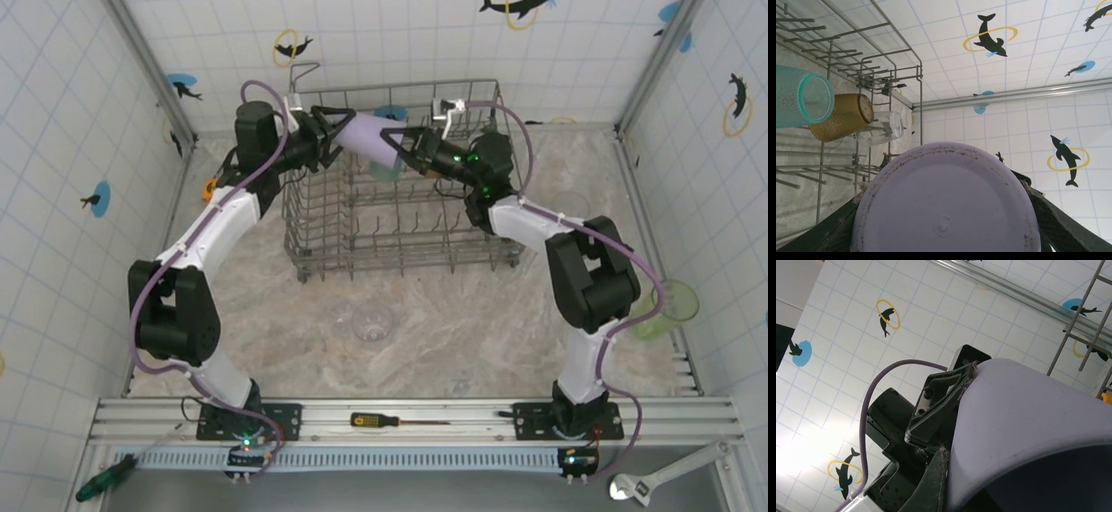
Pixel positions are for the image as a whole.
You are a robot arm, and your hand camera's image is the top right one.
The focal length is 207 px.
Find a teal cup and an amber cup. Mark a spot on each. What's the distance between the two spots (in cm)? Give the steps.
Teal cup: at (802, 99), depth ≈ 20.0 cm
Amber cup: at (844, 118), depth ≈ 30.4 cm
Gap in the image plane ≈ 1.6 cm
Depth gap = 30.4 - 20.0 = 10.4 cm
Straight-line distance = √(gap in the image plane² + depth gap²) = √(1.6² + 10.4²) = 10.5 cm
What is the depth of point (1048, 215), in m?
0.067
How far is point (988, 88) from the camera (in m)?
0.756
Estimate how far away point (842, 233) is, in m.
0.065
